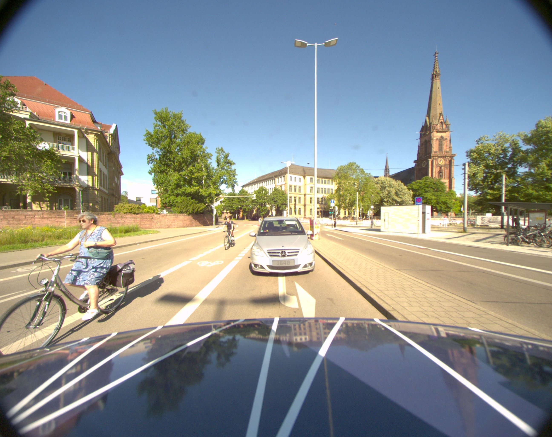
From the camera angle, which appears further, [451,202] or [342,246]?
[451,202]

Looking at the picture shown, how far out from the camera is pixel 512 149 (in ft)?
141

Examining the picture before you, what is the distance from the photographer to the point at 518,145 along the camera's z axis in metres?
41.0

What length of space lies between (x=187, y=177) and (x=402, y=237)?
36759mm

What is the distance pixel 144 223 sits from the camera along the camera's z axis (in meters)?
25.9

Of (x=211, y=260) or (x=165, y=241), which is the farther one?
(x=165, y=241)

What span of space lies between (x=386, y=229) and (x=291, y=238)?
752 inches

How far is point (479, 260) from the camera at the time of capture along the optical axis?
788 cm

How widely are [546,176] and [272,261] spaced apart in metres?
55.4

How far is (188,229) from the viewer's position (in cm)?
2818

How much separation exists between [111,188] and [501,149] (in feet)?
266

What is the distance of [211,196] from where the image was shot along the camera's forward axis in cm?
3663

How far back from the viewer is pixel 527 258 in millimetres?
8092

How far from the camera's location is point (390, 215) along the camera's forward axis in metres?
20.5

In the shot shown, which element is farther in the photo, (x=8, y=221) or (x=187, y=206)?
(x=187, y=206)

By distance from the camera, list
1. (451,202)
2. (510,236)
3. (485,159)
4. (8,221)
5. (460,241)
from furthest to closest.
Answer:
(451,202) > (485,159) > (8,221) > (460,241) > (510,236)

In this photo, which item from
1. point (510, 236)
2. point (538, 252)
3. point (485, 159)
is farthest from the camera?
point (485, 159)

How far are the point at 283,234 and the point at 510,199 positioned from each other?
58.8m

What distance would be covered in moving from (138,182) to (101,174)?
48470 millimetres

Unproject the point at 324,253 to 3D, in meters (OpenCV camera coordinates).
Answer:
(1.97, 1.37, 8.04)

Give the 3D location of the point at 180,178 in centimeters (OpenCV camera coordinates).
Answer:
(-1620, -695, 3232)

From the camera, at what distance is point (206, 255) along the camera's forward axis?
909cm

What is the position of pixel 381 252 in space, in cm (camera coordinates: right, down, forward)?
(481, 148, 896)
